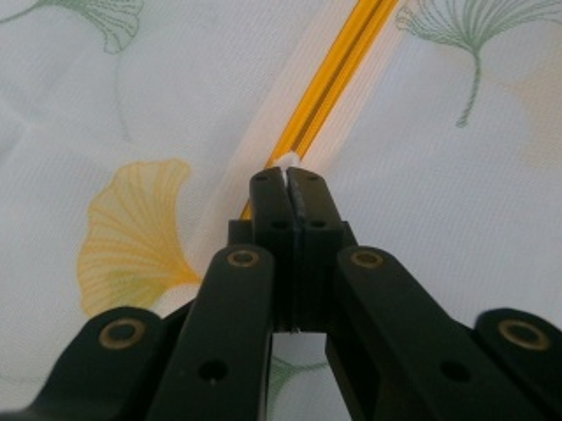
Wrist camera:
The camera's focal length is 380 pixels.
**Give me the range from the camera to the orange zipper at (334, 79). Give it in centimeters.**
The depth is 12.7 cm.

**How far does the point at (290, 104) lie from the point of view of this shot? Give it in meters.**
0.123 m.

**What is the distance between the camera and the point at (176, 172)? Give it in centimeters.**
11.3 cm from the camera.

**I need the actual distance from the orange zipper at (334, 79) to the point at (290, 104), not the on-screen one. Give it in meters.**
roughly 0.018 m

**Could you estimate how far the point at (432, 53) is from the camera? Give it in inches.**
The depth is 5.3 in.

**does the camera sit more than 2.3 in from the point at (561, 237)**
yes

